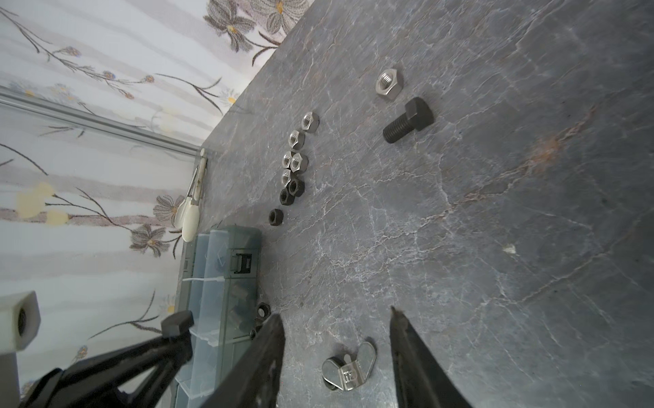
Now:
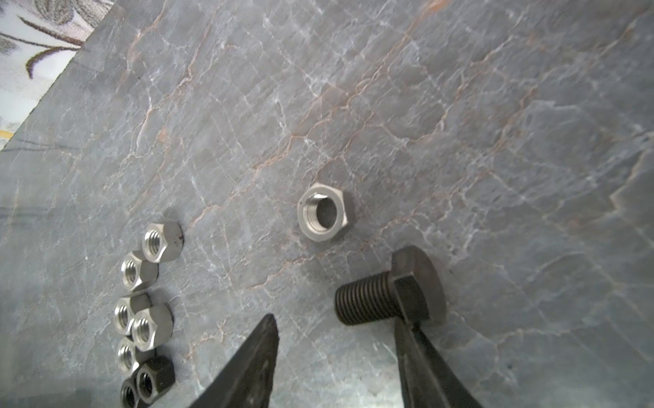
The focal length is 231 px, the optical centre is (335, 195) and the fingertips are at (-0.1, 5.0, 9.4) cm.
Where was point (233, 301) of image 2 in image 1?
[339, 143]
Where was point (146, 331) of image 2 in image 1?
[297, 162]
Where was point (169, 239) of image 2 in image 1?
[314, 118]
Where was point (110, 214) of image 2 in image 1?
[284, 121]
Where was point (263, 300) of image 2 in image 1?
[353, 138]
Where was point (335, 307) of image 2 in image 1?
[383, 133]
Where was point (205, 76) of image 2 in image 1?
[342, 40]
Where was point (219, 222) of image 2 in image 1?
[338, 108]
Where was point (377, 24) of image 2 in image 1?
out of view
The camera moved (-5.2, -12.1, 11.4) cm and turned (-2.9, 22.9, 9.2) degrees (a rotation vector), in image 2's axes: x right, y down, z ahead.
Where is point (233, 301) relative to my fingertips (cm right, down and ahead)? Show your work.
Match in image 1: (339, 143)
Lens distortion: small, but non-square pixels can throw off triangulation
Estimated depth ≈ 13.6 cm
Right of the camera ≈ -6.0 cm
Down from the camera ≈ 5.8 cm
Offset = (right, down, depth) − fingertips = (-6.0, 5.8, 13.6) − (-0.1, 5.0, 9.4) = (-5.9, 0.8, 4.2) cm
Between the fingers? no
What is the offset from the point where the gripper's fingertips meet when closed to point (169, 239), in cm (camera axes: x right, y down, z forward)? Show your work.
Match in image 1: (314, 118)
Lens distortion: small, but non-square pixels can throw off triangulation
Estimated depth ≈ 14.8 cm
Right of the camera ≈ -10.7 cm
Down from the camera ≈ 2.6 cm
Offset = (right, down, depth) − fingertips = (-10.7, 2.6, 14.8) − (-0.1, 5.0, 9.4) = (-10.6, -2.4, 5.4) cm
Between the fingers? no
